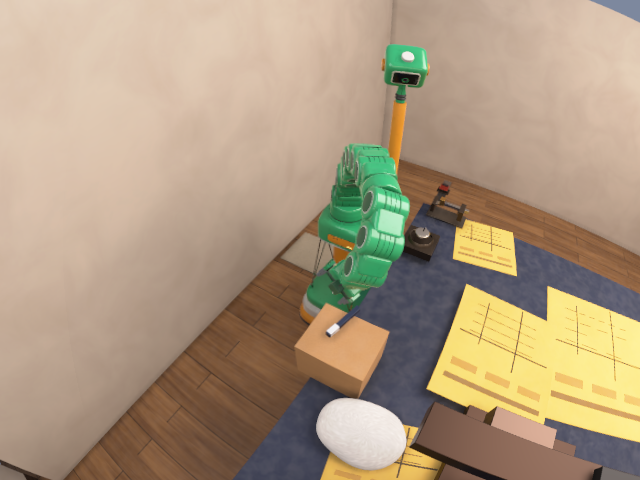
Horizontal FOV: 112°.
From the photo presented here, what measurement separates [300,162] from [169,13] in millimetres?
1459

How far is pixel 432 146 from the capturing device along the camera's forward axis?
3.369 meters

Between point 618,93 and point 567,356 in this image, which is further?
point 618,93

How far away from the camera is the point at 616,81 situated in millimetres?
1820

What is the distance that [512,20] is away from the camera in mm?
2106

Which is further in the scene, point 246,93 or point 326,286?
point 326,286

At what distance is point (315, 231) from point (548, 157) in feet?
8.060

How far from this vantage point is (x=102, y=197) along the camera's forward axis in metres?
1.105

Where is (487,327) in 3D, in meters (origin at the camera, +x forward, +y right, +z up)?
(1.186, 0.684, -0.357)

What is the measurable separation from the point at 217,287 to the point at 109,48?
4.983 feet

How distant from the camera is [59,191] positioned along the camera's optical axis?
922 millimetres

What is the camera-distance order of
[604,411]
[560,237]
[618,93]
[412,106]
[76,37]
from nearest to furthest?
[76,37], [604,411], [618,93], [560,237], [412,106]

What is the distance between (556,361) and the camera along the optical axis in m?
1.054

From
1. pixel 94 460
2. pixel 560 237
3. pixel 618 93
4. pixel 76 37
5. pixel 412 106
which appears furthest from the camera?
pixel 412 106

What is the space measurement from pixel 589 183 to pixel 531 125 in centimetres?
87.9

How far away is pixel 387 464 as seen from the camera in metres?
0.829

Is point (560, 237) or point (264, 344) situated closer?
point (264, 344)

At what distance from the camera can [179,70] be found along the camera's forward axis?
3.887 feet

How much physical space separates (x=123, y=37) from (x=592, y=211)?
13.299 ft

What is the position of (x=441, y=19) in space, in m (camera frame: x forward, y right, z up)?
(2.466, 1.151, 2.089)

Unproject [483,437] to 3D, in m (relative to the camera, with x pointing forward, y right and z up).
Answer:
(0.514, 0.326, -0.394)

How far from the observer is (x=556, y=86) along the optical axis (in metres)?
2.229

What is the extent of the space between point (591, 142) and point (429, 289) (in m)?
2.596
